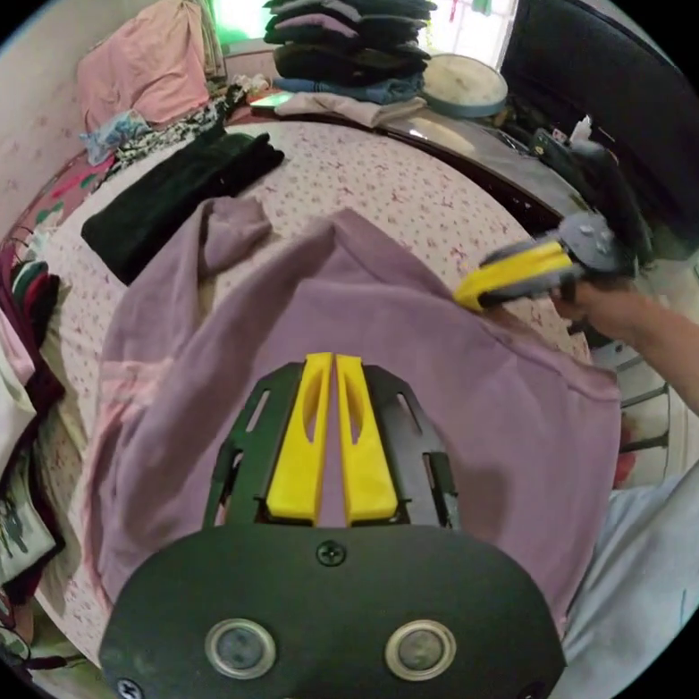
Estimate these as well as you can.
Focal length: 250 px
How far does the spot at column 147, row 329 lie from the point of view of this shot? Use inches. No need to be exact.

The range from the camera to the spot at column 147, row 329 is 10 in.

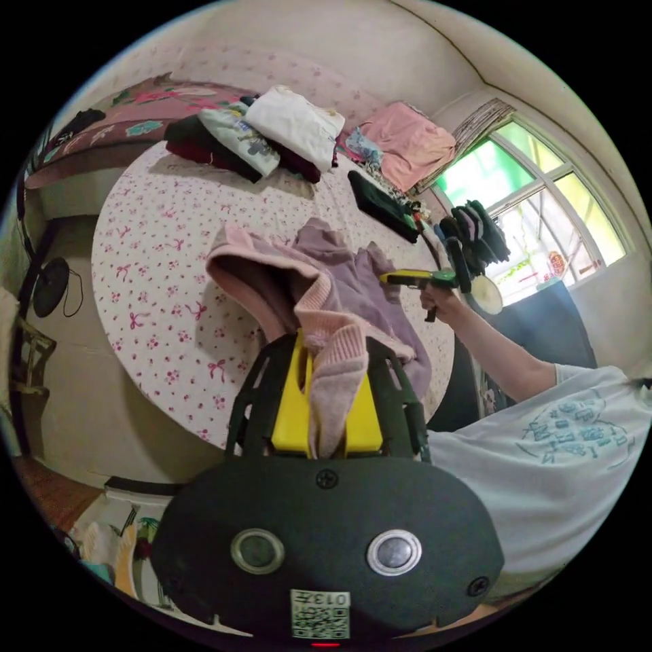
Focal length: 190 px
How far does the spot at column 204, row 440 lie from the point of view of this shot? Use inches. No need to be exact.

The range from the camera to the spot at column 204, row 440 is 8 in.

